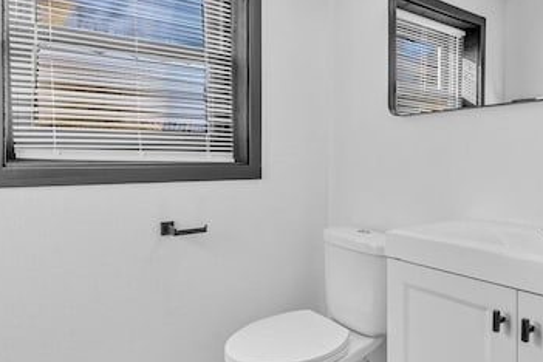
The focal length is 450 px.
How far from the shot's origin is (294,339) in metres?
1.65

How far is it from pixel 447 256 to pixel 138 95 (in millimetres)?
1303

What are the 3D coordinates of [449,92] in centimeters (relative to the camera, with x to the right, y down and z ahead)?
(69, -35, 174)

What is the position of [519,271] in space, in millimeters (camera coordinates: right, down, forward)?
(613, 222, 1135)

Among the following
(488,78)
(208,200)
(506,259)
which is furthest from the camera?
(208,200)

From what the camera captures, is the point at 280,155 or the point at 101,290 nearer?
the point at 101,290

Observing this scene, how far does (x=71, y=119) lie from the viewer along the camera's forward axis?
167 centimetres

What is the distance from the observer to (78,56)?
5.48 ft

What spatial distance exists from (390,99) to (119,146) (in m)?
1.16

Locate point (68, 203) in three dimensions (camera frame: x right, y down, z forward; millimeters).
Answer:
(-734, 79, 1605)

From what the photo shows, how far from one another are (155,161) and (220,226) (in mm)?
399

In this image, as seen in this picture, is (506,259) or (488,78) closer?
(506,259)

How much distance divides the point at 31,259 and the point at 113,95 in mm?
680

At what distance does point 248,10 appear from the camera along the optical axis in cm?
201

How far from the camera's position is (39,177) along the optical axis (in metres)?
1.54

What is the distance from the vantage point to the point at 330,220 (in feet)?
7.63

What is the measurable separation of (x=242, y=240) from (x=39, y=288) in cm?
83

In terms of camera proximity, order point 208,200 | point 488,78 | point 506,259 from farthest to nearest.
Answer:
point 208,200, point 488,78, point 506,259

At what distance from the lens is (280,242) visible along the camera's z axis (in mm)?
2158

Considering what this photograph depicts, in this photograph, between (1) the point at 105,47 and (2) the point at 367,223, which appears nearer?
(1) the point at 105,47

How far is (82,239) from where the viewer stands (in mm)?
1640

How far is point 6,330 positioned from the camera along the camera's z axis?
151cm

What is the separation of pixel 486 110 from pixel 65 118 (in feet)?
5.10
